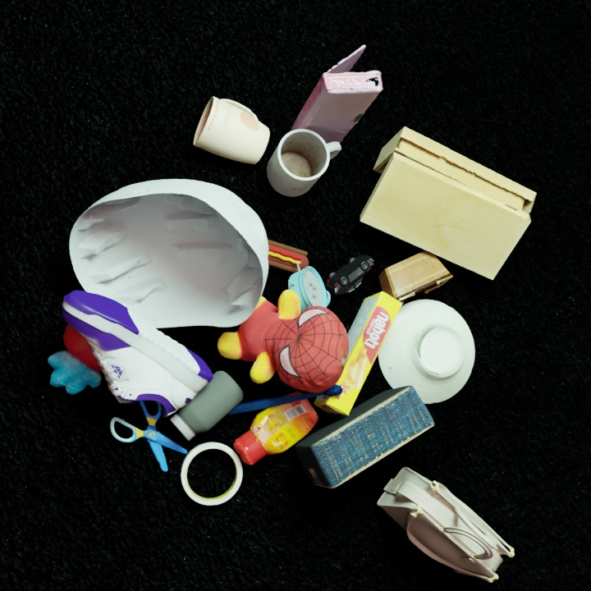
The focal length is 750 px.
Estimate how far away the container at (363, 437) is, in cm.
115.8
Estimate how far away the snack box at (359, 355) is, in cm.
120.1
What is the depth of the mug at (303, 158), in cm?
122.1
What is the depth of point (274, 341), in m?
1.084
